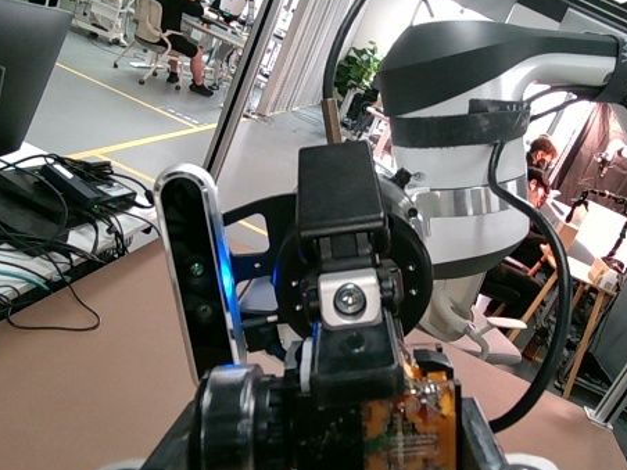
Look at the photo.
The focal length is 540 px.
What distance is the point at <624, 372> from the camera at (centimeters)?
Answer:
137.9 centimeters
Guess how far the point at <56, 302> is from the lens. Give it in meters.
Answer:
0.982 meters
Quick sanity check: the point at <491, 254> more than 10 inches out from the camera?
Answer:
Yep
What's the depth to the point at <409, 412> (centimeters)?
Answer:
14.5 centimeters
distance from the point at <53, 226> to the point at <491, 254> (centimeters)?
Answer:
99.7 centimeters
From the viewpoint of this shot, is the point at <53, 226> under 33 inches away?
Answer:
Nope
